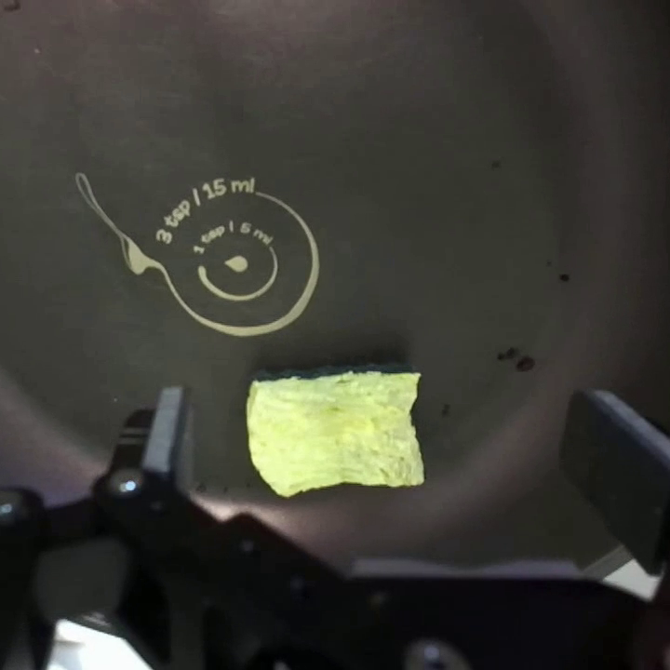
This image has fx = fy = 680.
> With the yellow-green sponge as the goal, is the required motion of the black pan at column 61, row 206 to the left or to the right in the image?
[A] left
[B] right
B
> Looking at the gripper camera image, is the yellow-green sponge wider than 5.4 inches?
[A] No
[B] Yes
A
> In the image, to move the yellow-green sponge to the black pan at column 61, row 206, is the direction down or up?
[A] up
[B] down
A
